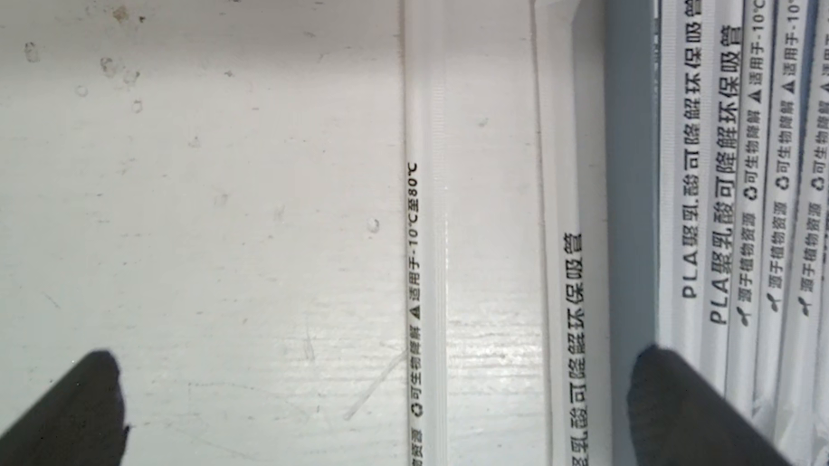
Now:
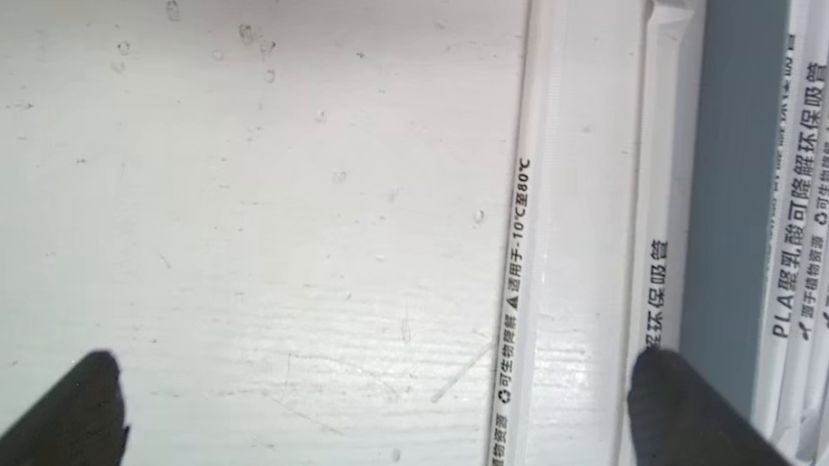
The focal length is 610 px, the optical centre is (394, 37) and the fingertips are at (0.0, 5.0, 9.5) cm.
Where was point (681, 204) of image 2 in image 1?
[596, 192]
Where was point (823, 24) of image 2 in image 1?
out of view
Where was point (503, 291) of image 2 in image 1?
[407, 301]
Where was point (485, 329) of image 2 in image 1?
[393, 341]
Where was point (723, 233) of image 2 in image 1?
[639, 219]
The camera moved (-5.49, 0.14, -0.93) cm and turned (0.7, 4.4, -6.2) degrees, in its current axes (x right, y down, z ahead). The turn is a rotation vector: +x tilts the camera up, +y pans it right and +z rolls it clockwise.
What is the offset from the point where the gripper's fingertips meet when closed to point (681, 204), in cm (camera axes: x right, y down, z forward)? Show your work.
In image 1: (596, 192)
Lens distortion: small
Without the rotation = (596, 192) rotated by (-0.7, -4.4, 6.2) degrees = (528, 215)
Parallax in x = 528 - 681 = -153 px
Pixels from centre = 528 - 394 = 134 px
Depth = (focal length × move right - pixels from centre × move ahead) / parallax = (610 × (-5.49) - 134 × (-0.93)) / (-153) = (-3348.9 - (-124.62)) / (-153) = -3224.28 / (-153) = 21.1 cm
Right of the camera ≈ 9.9 cm
Down from the camera ≈ 5.4 cm
From the fingertips = (right, down, depth) - fingertips = (9.9, 5.4, 21.1) - (0.0, 5.0, 9.5) = (9.9, 0.4, 11.6) cm
Between the fingers? no
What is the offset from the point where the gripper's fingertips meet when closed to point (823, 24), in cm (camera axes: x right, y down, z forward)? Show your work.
In image 1: out of view, so can't triangulate
Depth ≈ 21.1 cm
Right of the camera = (x - centre x) × depth / focal length = (823 - 394) × 21.1 / 610 = 14.8 cm
Down from the camera = (y - centre y) × depth / focal length = (24 - 37) × 21.1 / 610 = -0.4 cm
From the fingertips = (right, down, depth) - fingertips = (14.8, -0.4, 21.1) - (0.0, 5.0, 9.5) = (14.8, -5.4, 11.6) cm
Between the fingers? no
